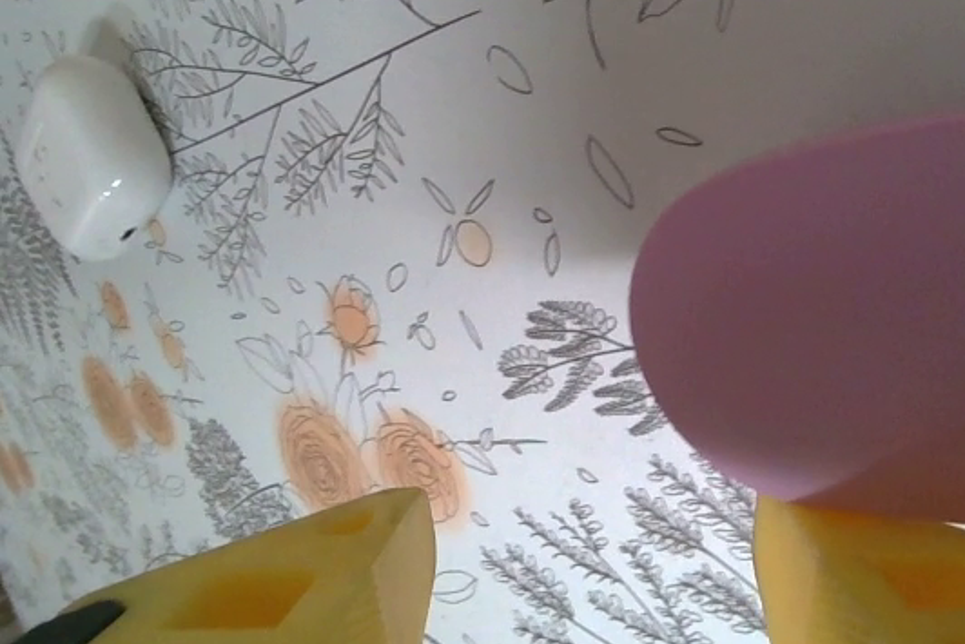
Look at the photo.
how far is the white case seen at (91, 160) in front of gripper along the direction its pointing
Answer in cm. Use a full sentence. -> Ignoring sideways offset, the white case seen at (91, 160) is ahead of the fingertips along the tool axis by 10.5 cm.
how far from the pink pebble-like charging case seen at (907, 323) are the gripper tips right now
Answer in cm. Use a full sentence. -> Measured at the fingertips, my distance to the pink pebble-like charging case seen at (907, 323) is 4.9 cm.
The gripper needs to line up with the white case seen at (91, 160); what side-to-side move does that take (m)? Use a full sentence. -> I need to move sideways to line up with the white case seen at (91, 160), and the move is 0.128 m left.
